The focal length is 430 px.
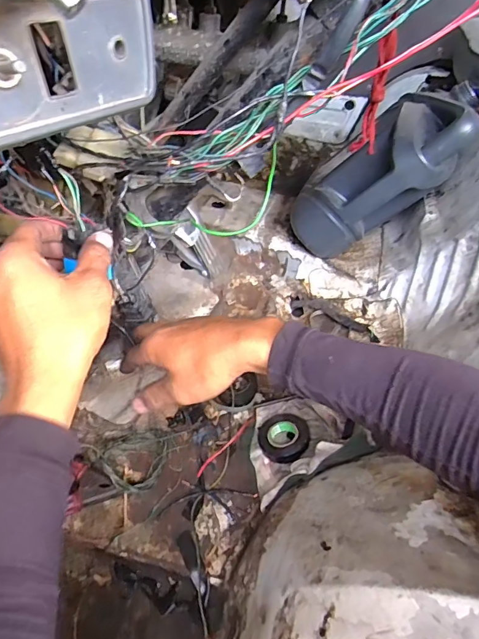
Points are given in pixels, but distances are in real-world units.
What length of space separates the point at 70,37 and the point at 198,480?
19.43 inches

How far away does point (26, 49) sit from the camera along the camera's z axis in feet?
0.580

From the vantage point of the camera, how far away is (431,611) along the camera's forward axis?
27.1 centimetres

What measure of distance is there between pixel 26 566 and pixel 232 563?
0.304m

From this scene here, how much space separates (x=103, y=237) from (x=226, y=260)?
0.500 m

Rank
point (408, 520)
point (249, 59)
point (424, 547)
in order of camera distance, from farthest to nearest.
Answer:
point (249, 59), point (408, 520), point (424, 547)

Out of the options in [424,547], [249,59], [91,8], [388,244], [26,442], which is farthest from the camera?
[388,244]

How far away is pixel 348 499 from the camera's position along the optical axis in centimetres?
41.1

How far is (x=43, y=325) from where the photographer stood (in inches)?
11.03

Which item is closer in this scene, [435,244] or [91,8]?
[91,8]

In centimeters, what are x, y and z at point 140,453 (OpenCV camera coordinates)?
(-12.5, 16.4, 57.4)

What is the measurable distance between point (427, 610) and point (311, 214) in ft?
1.926

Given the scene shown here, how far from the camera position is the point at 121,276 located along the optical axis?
49.1 cm

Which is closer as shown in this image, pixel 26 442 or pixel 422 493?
pixel 26 442

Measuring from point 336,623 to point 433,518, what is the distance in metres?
0.107

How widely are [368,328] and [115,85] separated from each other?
0.601 metres

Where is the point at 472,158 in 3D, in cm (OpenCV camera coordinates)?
(38.0, -26.4, 67.8)

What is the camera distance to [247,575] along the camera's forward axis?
0.427 meters

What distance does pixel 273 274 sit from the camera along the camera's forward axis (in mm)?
836

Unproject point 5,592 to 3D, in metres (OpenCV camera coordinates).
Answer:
(-0.113, 0.130, 0.231)

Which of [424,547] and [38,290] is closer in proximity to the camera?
[38,290]

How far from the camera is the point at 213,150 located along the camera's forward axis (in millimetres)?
355

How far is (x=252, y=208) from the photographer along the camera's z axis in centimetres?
91.4
